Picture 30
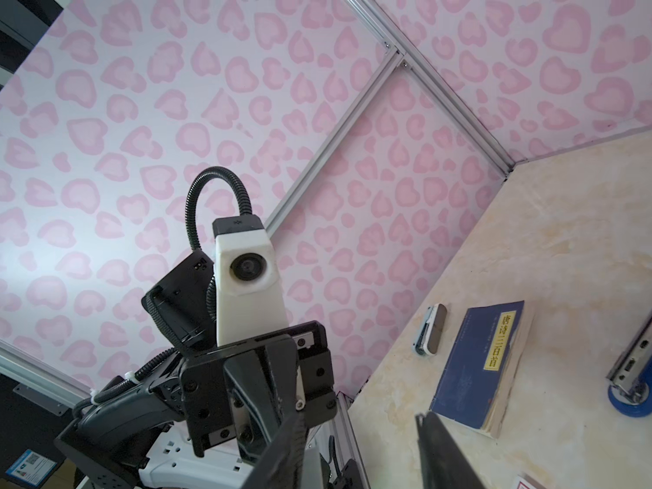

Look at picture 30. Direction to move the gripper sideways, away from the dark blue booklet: left.
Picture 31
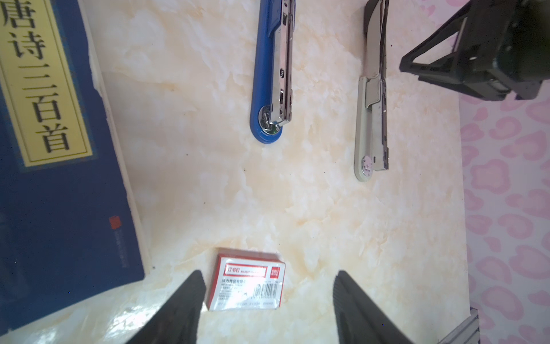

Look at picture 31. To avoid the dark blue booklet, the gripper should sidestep right.
